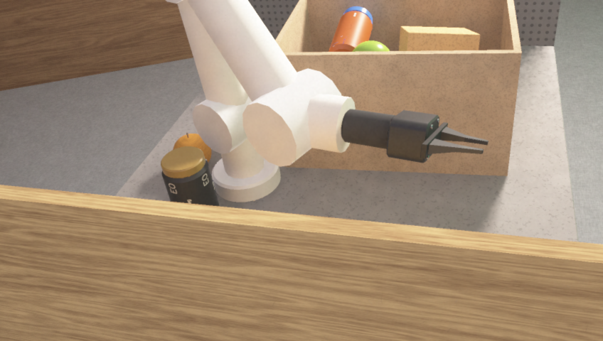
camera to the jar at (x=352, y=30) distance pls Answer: ~0.99 m
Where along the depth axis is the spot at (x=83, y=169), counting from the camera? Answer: ~2.60 m
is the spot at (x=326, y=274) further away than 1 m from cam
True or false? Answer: false
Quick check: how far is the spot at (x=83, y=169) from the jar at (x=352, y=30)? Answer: ~1.95 m
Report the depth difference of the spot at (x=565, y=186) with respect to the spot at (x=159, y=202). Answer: ~0.37 m
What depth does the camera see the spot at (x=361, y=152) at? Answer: ~0.99 m
